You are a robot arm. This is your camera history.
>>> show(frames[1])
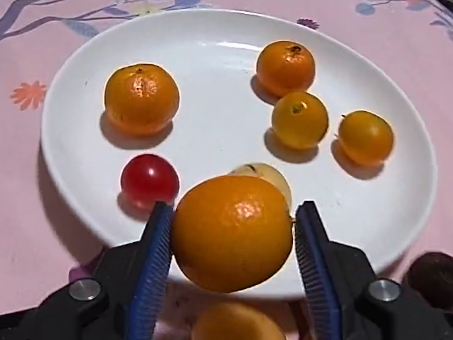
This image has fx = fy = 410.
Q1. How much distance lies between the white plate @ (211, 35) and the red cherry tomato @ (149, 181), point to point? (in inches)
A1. 7 inches

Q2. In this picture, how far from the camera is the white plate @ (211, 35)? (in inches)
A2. 14 inches

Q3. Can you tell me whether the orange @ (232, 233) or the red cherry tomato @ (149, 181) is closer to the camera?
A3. the orange

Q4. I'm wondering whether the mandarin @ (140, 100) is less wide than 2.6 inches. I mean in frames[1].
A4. yes

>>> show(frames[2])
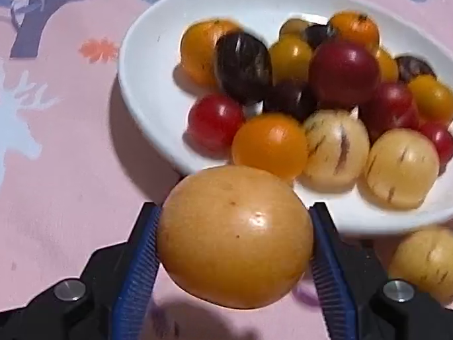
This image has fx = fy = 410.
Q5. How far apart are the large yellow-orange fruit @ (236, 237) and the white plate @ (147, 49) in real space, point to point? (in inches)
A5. 8 inches

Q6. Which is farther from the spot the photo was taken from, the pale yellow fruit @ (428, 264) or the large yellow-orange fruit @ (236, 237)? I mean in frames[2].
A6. the pale yellow fruit

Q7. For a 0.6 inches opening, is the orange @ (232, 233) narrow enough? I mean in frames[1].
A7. no

